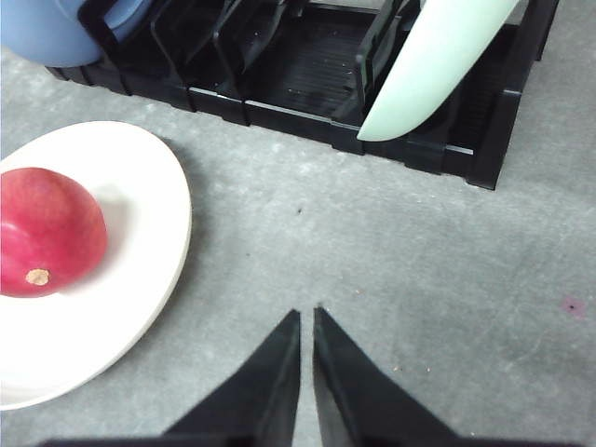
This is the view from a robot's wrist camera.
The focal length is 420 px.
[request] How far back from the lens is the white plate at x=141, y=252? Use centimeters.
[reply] 28.5
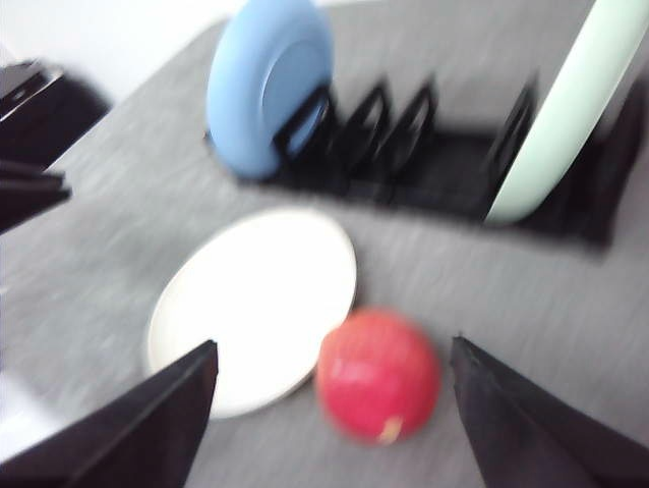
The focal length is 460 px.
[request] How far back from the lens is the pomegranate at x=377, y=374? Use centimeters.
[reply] 26.1
